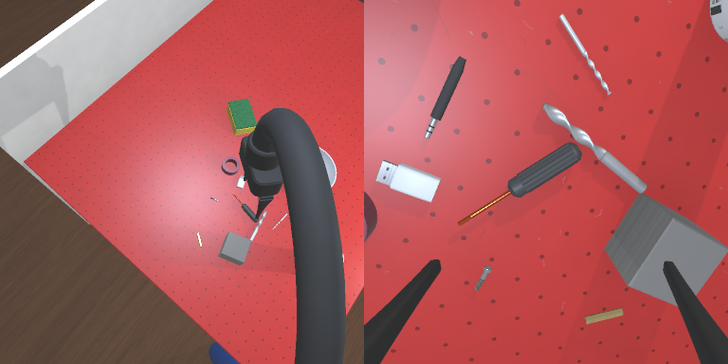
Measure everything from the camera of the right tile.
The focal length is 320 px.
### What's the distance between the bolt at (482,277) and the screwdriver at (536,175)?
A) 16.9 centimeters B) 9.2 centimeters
B) 9.2 centimeters

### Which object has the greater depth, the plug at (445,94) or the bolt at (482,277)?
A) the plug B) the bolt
B) the bolt

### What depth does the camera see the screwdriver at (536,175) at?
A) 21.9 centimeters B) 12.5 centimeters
A) 21.9 centimeters

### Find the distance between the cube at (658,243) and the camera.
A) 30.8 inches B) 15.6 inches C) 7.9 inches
C) 7.9 inches

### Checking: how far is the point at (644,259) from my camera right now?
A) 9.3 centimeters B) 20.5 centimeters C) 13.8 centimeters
B) 20.5 centimeters

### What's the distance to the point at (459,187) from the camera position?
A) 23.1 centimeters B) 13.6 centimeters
A) 23.1 centimeters

